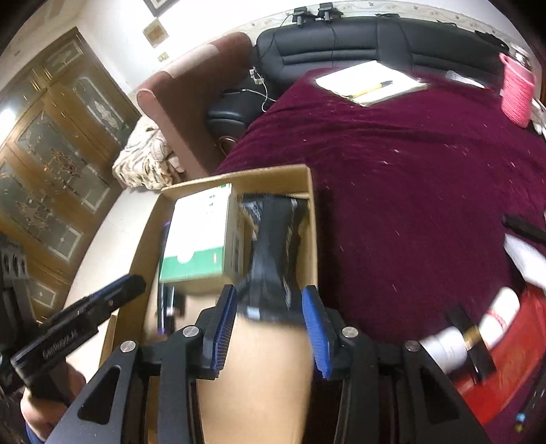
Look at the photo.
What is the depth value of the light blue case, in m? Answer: The camera can't see the light blue case from here.
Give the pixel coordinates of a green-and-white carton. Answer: <198, 234>
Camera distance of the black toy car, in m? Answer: I can't tell, because I don't see any black toy car.
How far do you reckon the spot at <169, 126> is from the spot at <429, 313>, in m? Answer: approx 1.299 meters
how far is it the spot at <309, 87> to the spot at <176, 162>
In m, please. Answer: Close to 1.211 meters.
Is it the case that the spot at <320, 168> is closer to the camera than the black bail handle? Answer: I can't find the black bail handle in this picture.
